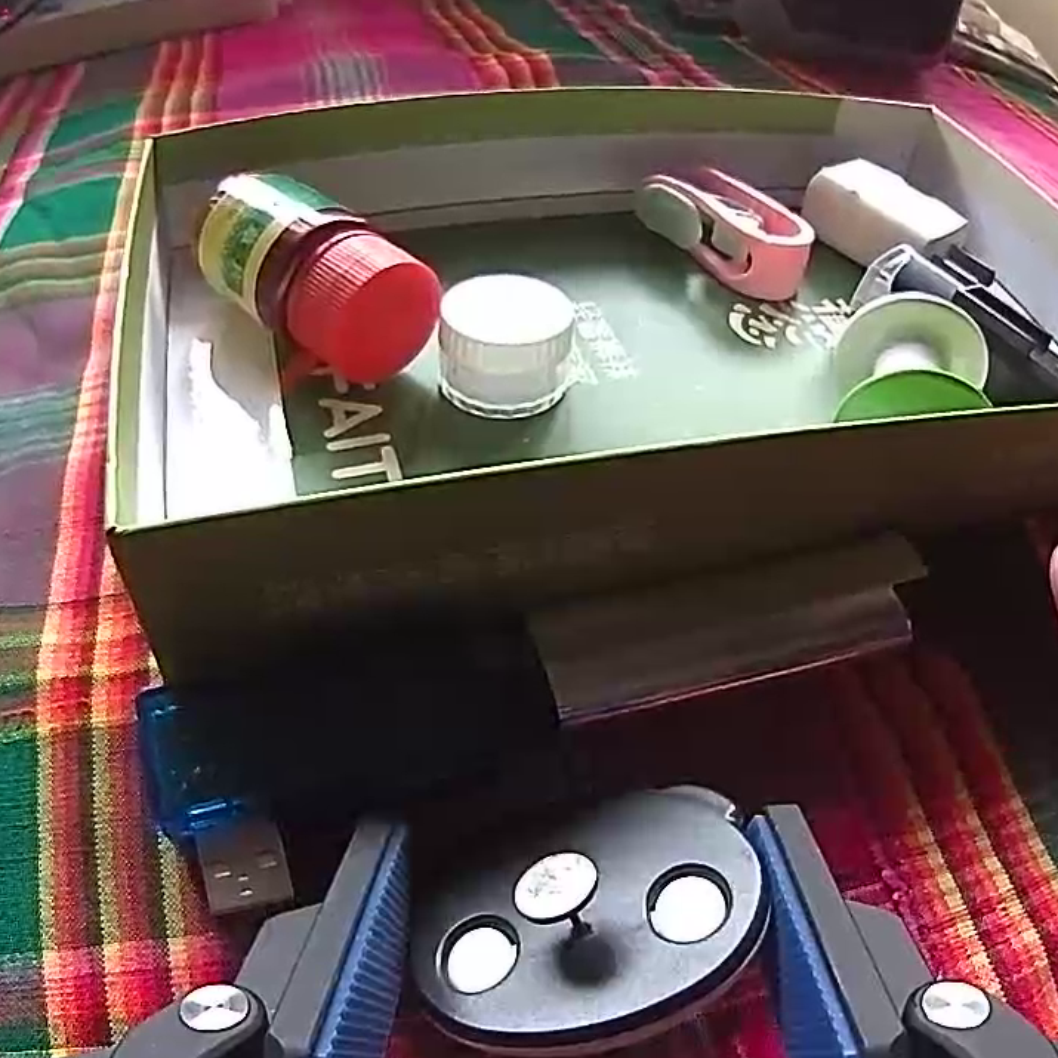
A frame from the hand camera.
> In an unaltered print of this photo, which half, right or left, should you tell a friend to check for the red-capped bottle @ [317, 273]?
left
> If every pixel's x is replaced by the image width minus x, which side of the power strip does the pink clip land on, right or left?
left
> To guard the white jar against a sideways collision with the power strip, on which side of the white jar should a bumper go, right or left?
left
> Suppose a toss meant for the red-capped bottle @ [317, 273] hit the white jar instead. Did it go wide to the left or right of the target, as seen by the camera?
right
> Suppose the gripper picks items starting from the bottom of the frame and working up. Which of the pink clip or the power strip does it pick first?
the pink clip
